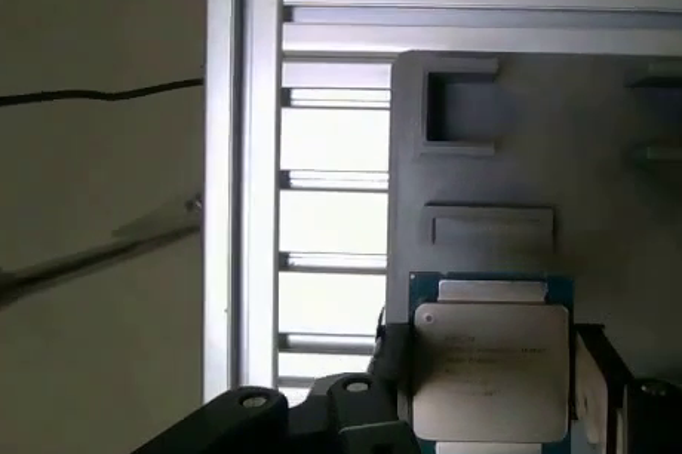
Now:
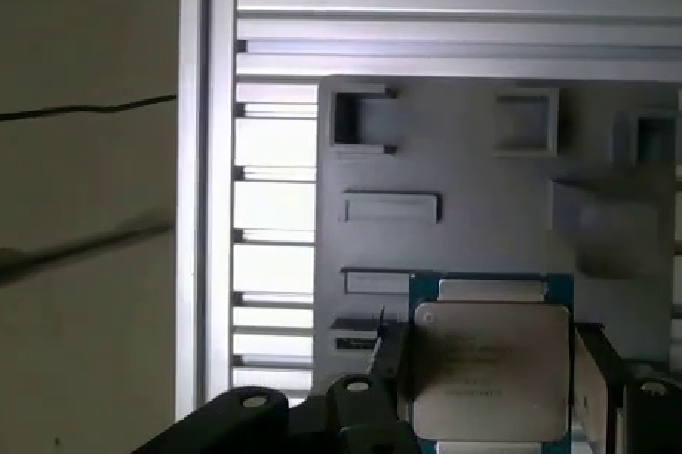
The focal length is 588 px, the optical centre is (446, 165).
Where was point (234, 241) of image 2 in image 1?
[279, 264]
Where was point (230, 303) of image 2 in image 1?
[275, 348]
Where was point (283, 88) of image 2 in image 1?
[345, 69]
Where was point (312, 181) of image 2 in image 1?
[382, 190]
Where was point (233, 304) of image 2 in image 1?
[279, 350]
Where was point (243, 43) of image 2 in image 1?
[291, 12]
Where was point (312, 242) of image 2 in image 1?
[383, 268]
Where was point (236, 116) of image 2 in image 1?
[281, 106]
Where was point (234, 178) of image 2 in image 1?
[279, 187]
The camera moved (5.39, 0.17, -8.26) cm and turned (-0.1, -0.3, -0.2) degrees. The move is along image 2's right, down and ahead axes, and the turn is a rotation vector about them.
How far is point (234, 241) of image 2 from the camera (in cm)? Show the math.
In image 1: (279, 264)
Lens distortion: small
Corrected for the turn = (279, 264) rotated by (0.1, 0.3, 0.2) degrees = (282, 262)
Disparity in x = 282 - 234 = 48 px
Pixels from centre = 282 - 446 = -164 px
Depth = (focal length · move right - pixels from centre · move ahead) / disparity = (588 · 5.39 - (-164) · (-8.26)) / 48 = (3169.32 - 1354.64) / 48 = 1814.68 / 48 = 37.8 cm
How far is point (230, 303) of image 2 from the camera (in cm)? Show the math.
In image 1: (275, 348)
Lens distortion: small
Corrected for the turn = (275, 348) rotated by (0.1, 0.3, 0.2) degrees = (278, 346)
Disparity in x = 278 - 230 = 48 px
Pixels from centre = 278 - 446 = -168 px
Depth = (focal length · move right - pixels from centre · move ahead) / disparity = (588 · 5.39 - (-168) · (-8.26)) / 48 = (3169.32 - 1387.68) / 48 = 1781.64 / 48 = 37.1 cm
